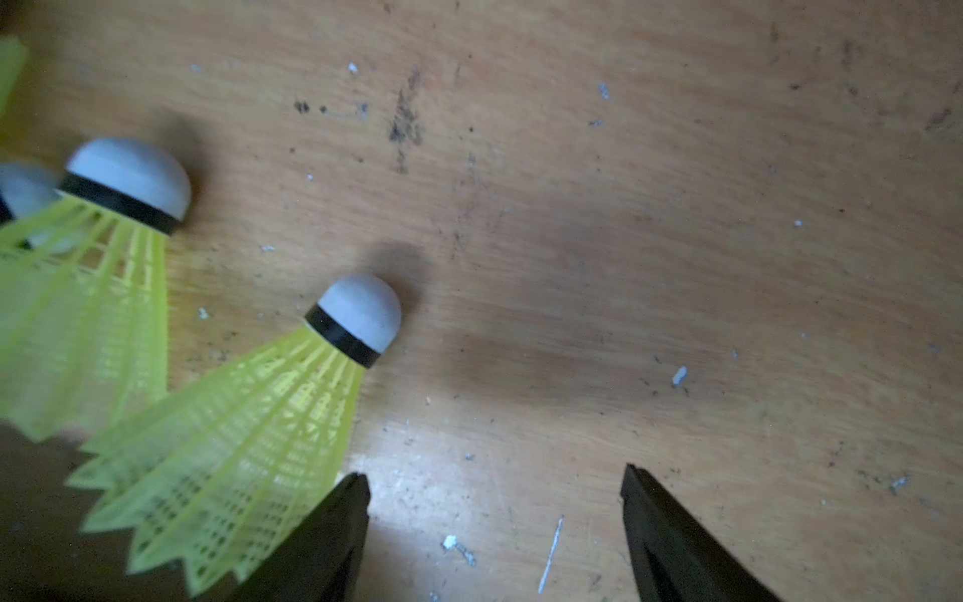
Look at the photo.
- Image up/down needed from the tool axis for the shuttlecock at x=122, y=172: Up.
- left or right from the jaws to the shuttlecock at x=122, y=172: Left.
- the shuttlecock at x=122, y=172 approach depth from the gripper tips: 4.1 centimeters.
